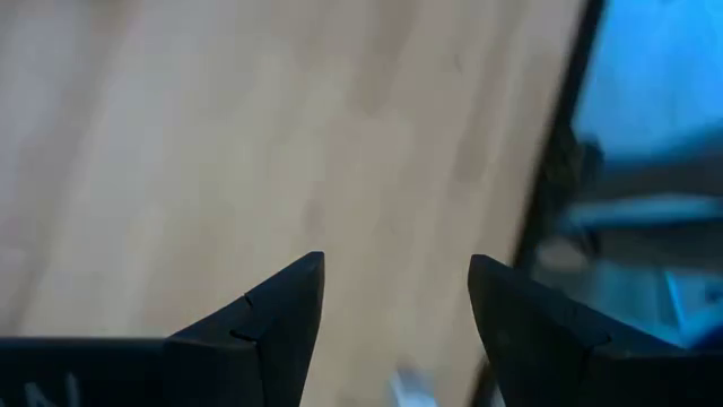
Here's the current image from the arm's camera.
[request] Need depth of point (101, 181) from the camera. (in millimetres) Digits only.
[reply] 375
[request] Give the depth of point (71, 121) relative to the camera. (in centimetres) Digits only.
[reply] 37.3
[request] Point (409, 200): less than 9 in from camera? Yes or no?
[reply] no
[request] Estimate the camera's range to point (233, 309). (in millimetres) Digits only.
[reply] 70
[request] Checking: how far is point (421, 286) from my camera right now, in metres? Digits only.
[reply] 0.406
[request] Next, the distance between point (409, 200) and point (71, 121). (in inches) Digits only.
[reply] 14.3
